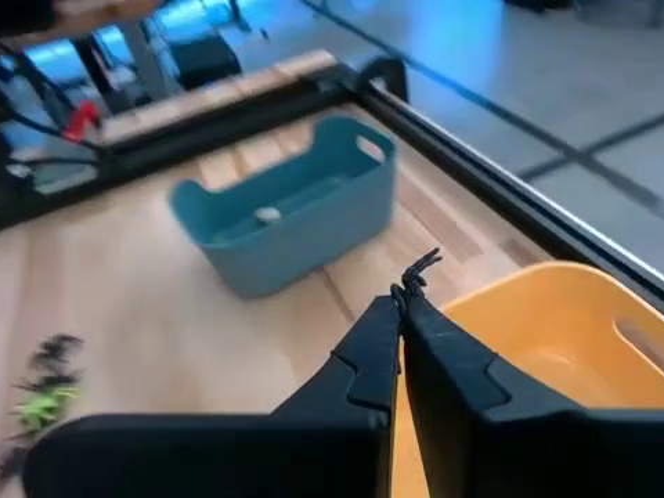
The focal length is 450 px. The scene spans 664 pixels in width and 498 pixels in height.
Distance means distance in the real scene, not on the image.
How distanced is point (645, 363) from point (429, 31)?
3.23 metres

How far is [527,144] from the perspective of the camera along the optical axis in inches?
71.84

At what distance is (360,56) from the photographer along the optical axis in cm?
276.2

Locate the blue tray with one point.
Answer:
(288, 205)

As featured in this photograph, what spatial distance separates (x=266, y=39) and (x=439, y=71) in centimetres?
146.5

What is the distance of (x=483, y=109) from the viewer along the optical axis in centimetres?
209.9

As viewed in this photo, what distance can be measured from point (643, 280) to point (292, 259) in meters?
0.21

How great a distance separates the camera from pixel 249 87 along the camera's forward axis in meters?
0.59

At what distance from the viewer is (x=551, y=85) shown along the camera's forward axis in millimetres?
2151

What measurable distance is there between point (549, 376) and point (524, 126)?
1.96m

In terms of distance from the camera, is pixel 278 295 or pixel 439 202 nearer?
pixel 278 295

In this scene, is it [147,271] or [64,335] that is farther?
[147,271]

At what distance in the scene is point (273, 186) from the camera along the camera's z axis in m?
0.37

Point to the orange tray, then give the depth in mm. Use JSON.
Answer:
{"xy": [576, 345], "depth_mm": 223}

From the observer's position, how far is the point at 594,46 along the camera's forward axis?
238.0cm

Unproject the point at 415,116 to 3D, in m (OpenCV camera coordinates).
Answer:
(0.081, -0.127, 0.427)

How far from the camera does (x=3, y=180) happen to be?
1.405 ft

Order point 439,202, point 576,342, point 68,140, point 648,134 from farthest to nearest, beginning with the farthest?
point 648,134 → point 68,140 → point 439,202 → point 576,342

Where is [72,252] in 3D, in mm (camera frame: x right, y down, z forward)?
(-221, 3, 399)
